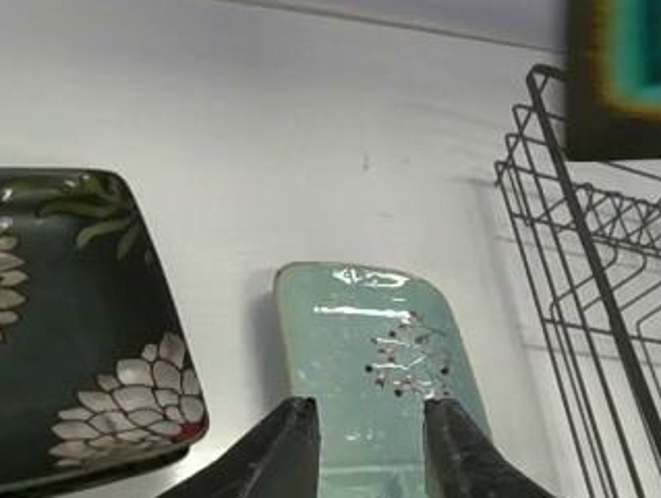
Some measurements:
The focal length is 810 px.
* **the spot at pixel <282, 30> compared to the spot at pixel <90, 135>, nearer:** the spot at pixel <90, 135>
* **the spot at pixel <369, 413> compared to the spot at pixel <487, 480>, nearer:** the spot at pixel <487, 480>
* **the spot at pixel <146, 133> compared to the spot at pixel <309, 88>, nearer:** the spot at pixel <146, 133>
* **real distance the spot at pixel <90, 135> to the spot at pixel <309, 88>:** 206 mm
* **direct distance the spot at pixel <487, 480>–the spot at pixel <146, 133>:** 527 mm
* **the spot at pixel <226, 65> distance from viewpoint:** 677 mm
